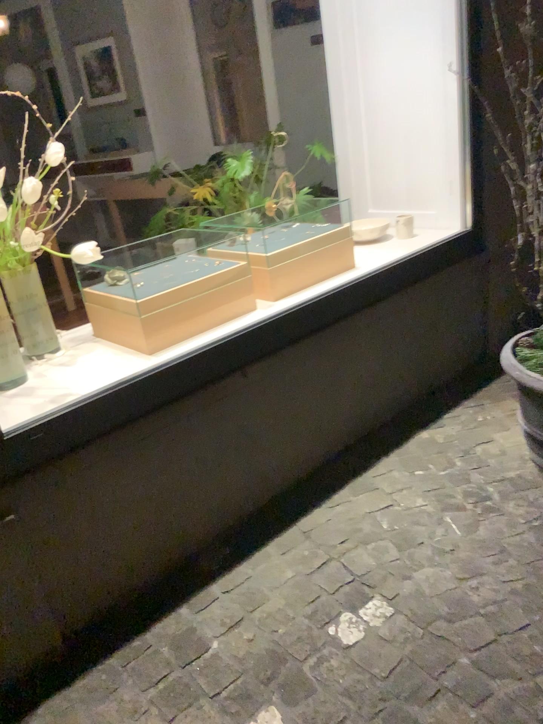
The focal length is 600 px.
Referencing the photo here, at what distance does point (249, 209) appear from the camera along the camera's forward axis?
3143 mm

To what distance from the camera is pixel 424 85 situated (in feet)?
8.91

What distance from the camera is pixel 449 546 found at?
189 cm

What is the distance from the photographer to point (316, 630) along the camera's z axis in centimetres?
166

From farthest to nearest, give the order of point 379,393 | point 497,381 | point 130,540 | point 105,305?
point 497,381
point 379,393
point 105,305
point 130,540

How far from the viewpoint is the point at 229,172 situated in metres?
3.10

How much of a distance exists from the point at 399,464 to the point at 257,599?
0.81 metres

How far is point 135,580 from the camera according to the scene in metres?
1.84

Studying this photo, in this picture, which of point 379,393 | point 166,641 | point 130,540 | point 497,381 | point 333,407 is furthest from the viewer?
point 497,381

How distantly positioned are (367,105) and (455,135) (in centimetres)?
53

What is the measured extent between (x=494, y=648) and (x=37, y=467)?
50.2 inches

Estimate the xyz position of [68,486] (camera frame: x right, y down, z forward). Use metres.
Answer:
(-0.55, 0.36, 1.62)

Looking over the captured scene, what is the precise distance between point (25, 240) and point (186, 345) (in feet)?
2.01

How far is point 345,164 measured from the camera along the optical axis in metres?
3.18

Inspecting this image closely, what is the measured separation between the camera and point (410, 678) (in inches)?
59.3

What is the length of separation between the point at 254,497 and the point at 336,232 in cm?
110

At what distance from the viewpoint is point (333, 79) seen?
3.06 metres

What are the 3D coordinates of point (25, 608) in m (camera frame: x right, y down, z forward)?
(-0.64, 0.66, 1.57)

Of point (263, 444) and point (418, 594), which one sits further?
point (263, 444)

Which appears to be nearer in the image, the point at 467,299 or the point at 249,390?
the point at 249,390

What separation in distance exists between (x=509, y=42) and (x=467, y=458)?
6.28ft

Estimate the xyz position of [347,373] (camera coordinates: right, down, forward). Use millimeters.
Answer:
(304, 75, 2361)

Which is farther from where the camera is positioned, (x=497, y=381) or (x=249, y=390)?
(x=497, y=381)
